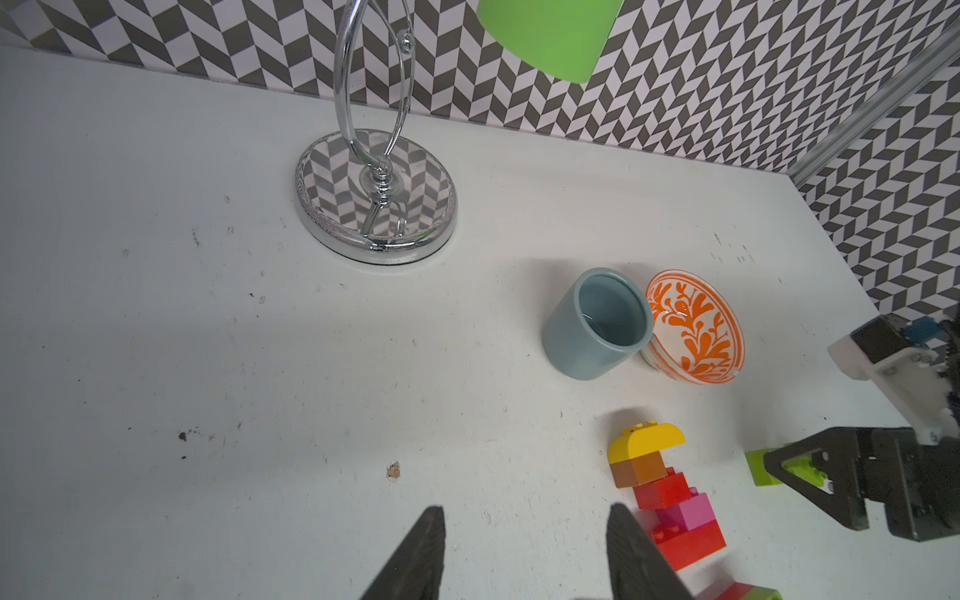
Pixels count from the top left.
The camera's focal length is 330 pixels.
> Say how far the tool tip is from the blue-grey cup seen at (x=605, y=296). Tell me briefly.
24.3 centimetres.
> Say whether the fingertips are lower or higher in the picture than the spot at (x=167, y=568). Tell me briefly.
In the picture, the fingertips appear higher than the spot at (x=167, y=568).
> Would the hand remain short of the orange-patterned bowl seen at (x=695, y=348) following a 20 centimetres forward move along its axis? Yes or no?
yes
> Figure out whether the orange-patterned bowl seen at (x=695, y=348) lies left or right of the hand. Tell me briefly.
I'm going with right.
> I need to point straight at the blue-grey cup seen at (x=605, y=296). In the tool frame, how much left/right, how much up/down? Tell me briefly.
Move 8.8 centimetres right and 3.2 centimetres down.
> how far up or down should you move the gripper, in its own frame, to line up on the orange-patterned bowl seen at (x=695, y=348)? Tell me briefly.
Move the gripper 10.0 centimetres down.
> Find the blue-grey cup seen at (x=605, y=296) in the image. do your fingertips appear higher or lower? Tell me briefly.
In the image, the fingertips appear lower than the blue-grey cup seen at (x=605, y=296).
